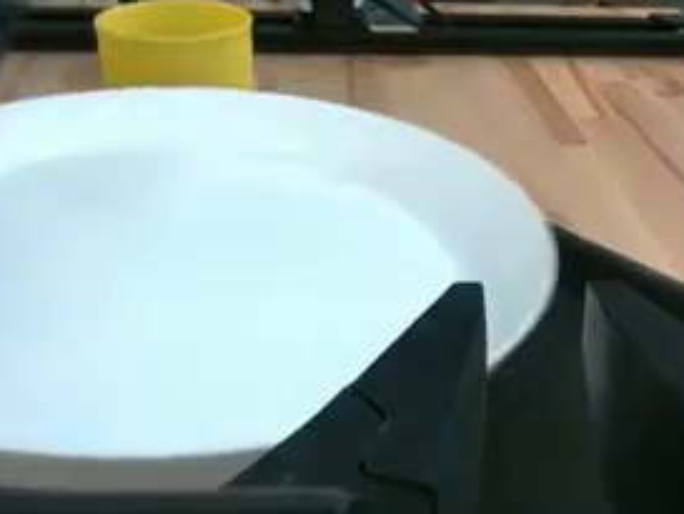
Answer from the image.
| pixel (61, 126) camera depth | 0.383 m |
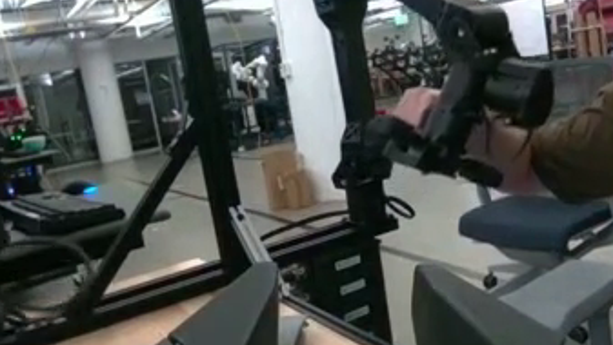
| pixel (542, 344) camera depth | 0.072 m |
